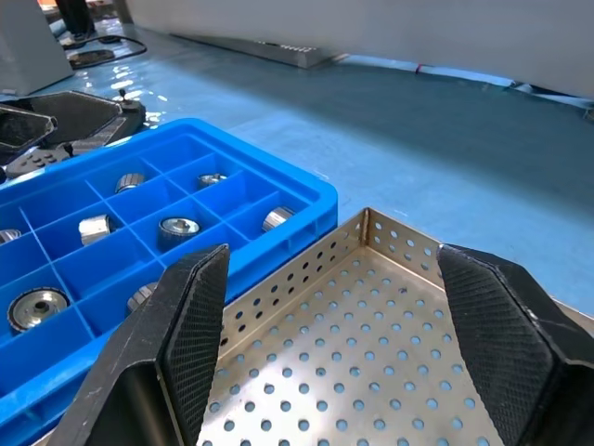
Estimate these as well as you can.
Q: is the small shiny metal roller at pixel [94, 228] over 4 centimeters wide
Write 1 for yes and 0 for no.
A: 0
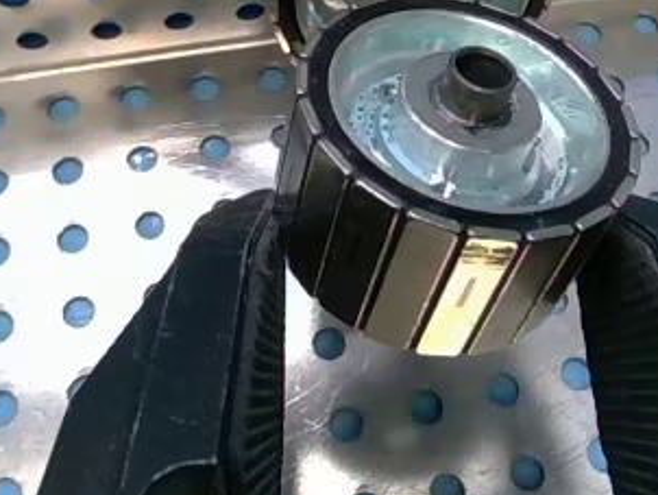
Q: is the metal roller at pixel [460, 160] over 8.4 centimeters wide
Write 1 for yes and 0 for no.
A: 0
